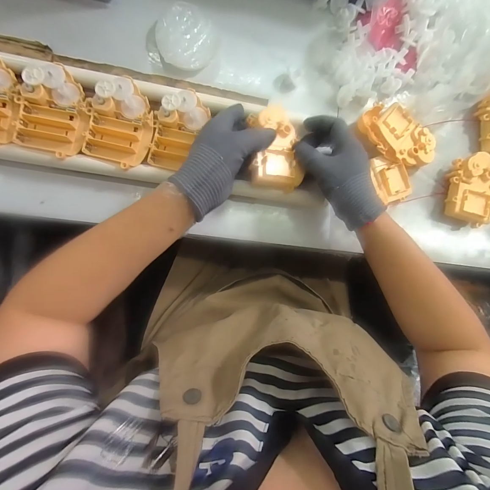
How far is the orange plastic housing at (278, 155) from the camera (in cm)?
33.2
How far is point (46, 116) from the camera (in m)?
0.296
